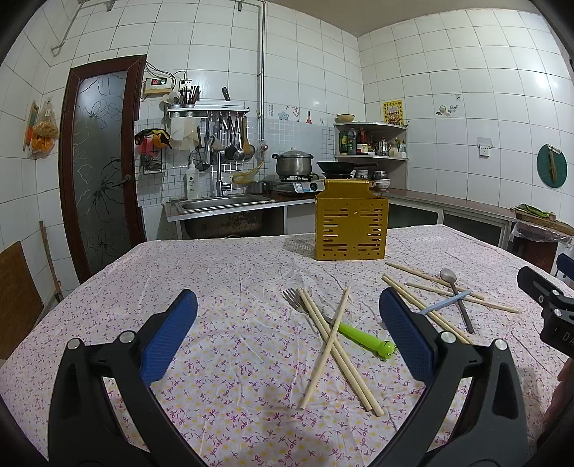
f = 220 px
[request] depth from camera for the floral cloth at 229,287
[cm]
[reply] 35.0 centimeters
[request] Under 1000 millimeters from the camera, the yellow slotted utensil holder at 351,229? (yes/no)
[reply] yes
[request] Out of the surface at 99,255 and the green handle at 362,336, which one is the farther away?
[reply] the surface at 99,255
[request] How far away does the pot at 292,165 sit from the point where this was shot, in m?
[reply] 1.406 meters
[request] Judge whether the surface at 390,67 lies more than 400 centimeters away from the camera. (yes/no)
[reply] no
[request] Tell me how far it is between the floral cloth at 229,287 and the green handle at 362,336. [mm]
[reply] 223 millimeters
